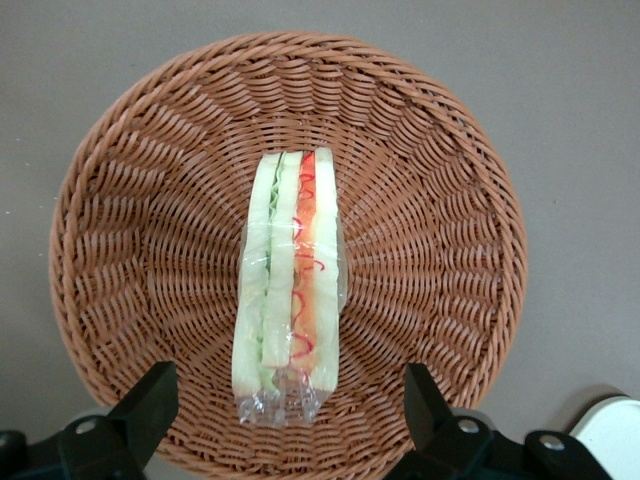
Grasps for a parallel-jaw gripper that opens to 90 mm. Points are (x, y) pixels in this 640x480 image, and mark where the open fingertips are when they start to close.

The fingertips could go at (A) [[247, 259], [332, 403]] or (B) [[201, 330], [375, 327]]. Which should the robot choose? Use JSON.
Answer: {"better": "B", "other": "slips"}

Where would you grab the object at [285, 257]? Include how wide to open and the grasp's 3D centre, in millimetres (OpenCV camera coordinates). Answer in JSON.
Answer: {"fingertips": [[203, 294], [377, 303]], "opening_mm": 87, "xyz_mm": [-16, 27, 194]}

